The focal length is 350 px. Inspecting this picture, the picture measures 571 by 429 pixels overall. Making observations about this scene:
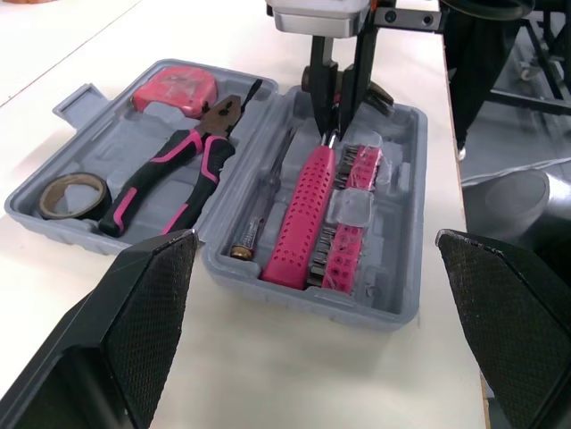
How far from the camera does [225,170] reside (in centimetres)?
24.5

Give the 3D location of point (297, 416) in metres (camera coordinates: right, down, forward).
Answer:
(0.005, 0.095, 0.165)

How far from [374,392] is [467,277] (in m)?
0.112

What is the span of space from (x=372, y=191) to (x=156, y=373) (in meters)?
0.197

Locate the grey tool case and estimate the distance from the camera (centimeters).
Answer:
[403,302], 18.6 centimeters

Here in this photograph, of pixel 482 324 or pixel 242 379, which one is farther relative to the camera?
pixel 242 379

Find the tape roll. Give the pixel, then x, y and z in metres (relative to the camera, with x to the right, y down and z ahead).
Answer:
(69,195), at (-0.142, -0.011, 0.229)

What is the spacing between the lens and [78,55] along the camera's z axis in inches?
14.20

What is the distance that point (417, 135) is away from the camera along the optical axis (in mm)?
283

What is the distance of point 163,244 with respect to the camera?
81 mm

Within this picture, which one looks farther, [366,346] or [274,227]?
[274,227]

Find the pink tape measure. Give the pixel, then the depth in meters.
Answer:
[177,89], 0.295 meters

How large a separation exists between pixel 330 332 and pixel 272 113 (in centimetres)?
17.6

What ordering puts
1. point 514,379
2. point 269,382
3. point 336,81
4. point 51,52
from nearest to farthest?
point 514,379 < point 269,382 < point 336,81 < point 51,52

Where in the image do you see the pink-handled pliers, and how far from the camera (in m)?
(159, 175), 0.242 m

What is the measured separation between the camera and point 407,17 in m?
0.203

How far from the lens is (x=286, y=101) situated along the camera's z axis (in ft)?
0.972

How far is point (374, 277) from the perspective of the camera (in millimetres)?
208

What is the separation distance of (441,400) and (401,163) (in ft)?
0.525

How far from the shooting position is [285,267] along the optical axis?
0.195m

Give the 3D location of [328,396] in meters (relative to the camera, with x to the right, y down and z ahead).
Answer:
(0.020, 0.089, 0.172)
